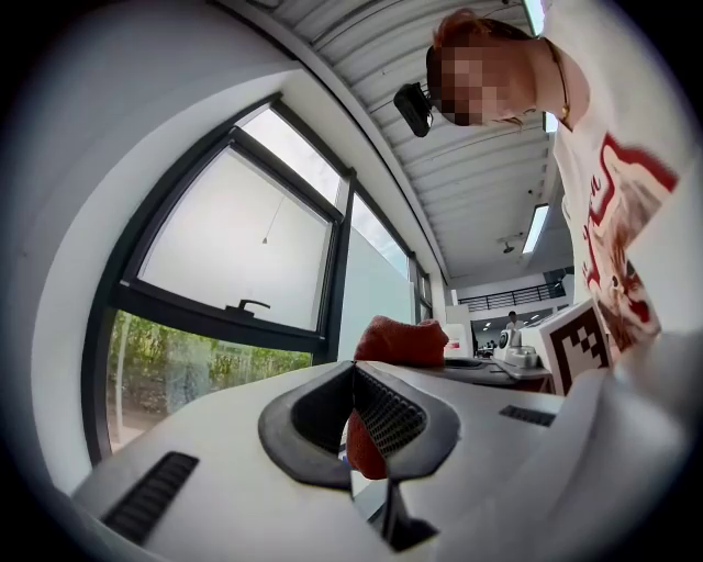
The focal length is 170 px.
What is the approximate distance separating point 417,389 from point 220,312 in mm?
645

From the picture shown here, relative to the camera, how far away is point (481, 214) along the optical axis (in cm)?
210.6

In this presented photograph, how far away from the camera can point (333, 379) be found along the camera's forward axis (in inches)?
3.27

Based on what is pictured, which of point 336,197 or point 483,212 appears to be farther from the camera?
point 483,212

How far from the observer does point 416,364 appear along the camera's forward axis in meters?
0.125

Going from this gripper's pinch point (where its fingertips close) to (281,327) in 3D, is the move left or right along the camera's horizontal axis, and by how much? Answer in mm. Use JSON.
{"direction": "left", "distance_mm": 311}

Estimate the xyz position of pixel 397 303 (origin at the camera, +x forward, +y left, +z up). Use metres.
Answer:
(1.911, -0.519, -0.306)

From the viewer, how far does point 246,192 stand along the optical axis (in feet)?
2.233

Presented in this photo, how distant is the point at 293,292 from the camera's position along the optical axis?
81.8cm

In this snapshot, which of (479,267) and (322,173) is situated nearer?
(322,173)

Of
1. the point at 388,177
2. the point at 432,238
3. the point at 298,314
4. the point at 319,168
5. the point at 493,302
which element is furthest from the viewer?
the point at 493,302

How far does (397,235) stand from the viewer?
2.367 meters

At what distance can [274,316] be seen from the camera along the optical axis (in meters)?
0.699

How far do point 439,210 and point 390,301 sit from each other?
5.237 feet

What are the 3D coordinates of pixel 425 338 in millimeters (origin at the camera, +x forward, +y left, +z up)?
(128, -60, -51)

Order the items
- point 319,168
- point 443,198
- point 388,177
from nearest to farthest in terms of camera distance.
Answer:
point 319,168 < point 388,177 < point 443,198

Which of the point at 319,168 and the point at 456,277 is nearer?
the point at 319,168

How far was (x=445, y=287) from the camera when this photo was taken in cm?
350.9

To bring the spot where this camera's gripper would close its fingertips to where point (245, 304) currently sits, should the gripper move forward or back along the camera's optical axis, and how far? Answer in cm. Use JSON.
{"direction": "forward", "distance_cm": 47.5}

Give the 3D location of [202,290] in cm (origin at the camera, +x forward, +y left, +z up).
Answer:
(47.9, 54.3, -4.6)

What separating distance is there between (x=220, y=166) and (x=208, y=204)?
0.229 meters

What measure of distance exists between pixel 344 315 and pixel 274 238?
0.649 m

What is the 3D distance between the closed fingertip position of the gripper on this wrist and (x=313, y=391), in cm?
4.9

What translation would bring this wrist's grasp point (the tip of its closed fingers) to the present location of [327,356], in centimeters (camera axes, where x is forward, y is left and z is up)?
(66.2, 13.2, -33.6)

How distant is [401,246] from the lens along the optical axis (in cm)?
251.0

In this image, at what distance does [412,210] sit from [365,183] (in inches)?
30.40

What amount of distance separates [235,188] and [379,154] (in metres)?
1.369
